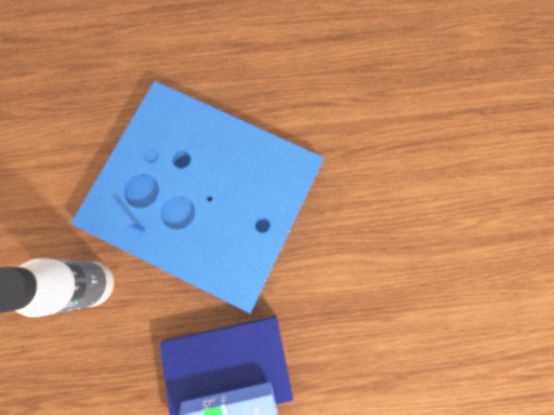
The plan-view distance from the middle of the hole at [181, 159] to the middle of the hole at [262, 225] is 10.4cm.
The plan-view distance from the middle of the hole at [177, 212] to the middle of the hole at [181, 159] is 5.3cm.
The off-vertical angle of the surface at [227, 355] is 90 degrees.
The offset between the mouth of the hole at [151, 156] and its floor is 0.3cm.
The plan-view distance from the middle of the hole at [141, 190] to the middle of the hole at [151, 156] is 3.6cm.
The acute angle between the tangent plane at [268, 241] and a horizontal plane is 0 degrees.
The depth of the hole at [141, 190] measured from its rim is 0.9cm.
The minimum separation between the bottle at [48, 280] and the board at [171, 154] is 2.3cm.
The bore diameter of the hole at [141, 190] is 3.4cm.
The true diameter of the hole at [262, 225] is 1.5cm.
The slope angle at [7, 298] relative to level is 0 degrees.
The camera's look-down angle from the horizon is 80 degrees.
